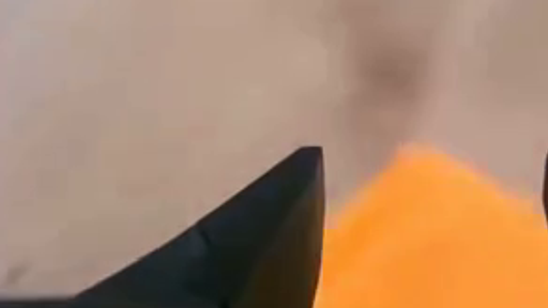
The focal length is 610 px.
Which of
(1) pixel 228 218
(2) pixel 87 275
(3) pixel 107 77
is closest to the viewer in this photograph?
(1) pixel 228 218

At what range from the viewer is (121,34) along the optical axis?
209 mm

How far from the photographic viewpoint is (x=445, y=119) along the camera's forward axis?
0.665 ft

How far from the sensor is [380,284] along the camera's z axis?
17.3 centimetres

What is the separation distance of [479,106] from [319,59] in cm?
5.8

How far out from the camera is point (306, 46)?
0.21 meters

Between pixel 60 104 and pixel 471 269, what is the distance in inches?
5.26

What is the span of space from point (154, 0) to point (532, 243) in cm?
14.8

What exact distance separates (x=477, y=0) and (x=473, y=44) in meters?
0.02

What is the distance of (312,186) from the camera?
0.10 metres

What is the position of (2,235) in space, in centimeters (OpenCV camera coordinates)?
(-7.3, 2.1, 18.2)

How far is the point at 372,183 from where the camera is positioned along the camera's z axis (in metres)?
0.19

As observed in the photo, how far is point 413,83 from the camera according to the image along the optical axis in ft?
0.68

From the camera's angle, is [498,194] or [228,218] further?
[498,194]

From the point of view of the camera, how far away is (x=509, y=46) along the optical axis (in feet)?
0.71

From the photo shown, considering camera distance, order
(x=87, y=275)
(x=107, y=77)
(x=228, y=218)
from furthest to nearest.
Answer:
(x=107, y=77) > (x=87, y=275) > (x=228, y=218)

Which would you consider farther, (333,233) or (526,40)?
(526,40)

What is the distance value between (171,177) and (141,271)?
123 mm

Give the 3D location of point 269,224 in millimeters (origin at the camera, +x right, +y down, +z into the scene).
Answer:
(0, 9, 83)

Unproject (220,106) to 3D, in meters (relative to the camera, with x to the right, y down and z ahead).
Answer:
(-0.016, -0.016, 0.201)

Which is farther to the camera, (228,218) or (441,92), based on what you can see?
(441,92)

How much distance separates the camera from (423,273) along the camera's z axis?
0.574 feet

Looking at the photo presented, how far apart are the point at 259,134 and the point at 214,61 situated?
30 mm
